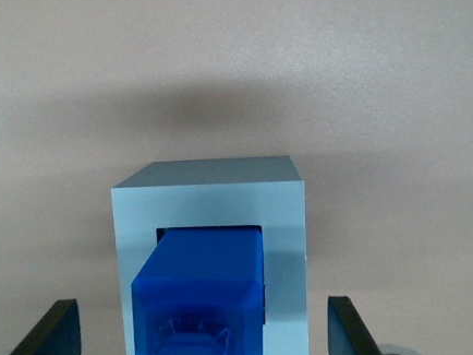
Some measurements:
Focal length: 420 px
(1) How should the TCP move, along its own three axes, to reach the blue block at [198, 286] (mm)? A rough figure will do.
Solution: Measured from the fingertips in the gripper frame, the blue block at [198, 286] lies 2 millimeters to the left, 8 millimeters up and 9 millimeters back.
